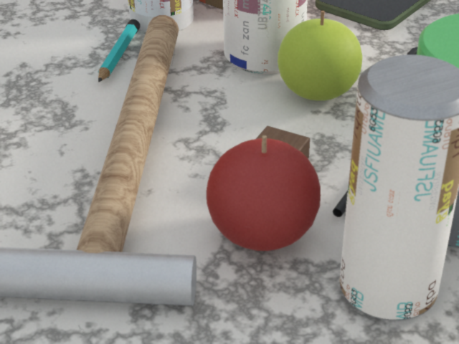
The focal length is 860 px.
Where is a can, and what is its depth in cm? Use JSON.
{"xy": [401, 185], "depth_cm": 39.2}
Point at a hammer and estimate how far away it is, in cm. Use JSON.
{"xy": [113, 211], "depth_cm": 48.7}
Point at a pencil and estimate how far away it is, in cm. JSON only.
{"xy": [118, 49], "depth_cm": 66.6}
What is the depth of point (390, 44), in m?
0.687
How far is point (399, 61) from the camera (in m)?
0.401
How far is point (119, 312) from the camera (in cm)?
45.8
